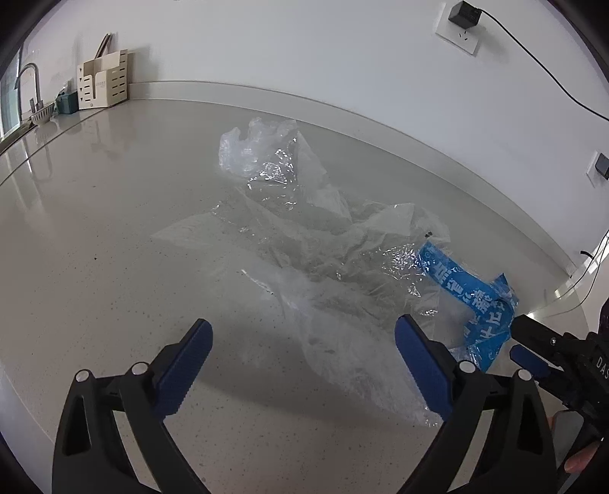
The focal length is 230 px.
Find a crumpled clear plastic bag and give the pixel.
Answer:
[304,236]

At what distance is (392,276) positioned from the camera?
18.5 cm

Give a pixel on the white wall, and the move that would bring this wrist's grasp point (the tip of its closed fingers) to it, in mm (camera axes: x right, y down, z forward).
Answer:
(304, 57), offset (1, -420, 204)

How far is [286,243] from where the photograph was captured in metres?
0.190

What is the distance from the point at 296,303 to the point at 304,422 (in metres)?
0.080

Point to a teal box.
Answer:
(68, 103)

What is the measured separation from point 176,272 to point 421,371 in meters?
0.159

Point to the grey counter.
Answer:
(95, 227)

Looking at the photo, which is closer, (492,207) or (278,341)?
(278,341)

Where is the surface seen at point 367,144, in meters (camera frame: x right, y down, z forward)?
(0.129, -0.223, 0.426)

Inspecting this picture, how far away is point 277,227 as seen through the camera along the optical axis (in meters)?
0.199

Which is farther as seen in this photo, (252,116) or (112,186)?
(252,116)

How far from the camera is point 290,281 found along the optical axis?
16.7 cm

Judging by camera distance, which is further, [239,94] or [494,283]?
[239,94]

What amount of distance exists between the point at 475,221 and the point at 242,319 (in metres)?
0.427

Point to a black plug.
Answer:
[462,15]

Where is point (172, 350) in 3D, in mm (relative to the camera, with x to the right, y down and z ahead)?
(-50, 37, 73)

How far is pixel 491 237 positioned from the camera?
330 millimetres

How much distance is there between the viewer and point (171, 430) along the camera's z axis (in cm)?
8.4

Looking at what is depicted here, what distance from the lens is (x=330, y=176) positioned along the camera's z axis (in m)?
0.286

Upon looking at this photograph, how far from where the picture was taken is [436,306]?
7.11 inches

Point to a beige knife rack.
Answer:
(102, 83)

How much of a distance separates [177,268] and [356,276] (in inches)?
5.37
